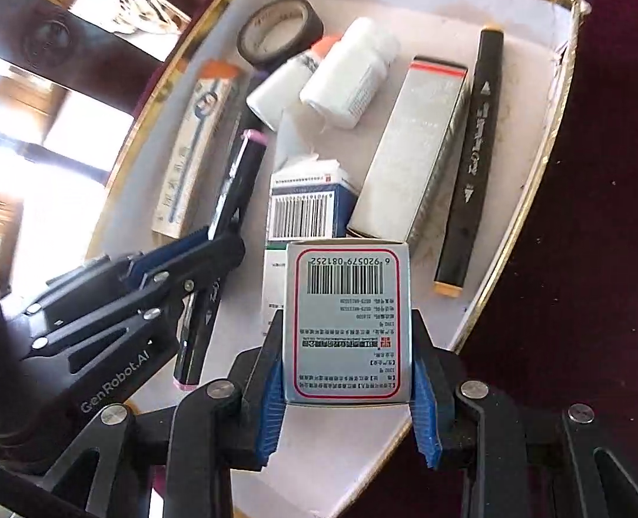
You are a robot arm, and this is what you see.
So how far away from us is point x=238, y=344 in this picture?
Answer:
Approximately 8.3 in.
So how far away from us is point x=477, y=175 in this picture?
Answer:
Approximately 6.0 in.
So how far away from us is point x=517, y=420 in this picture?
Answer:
Approximately 2.5 in.
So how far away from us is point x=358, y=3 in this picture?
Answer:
Approximately 7.9 in.
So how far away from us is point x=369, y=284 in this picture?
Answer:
Approximately 4.0 in.
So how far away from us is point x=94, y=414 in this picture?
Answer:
Approximately 3.9 in.
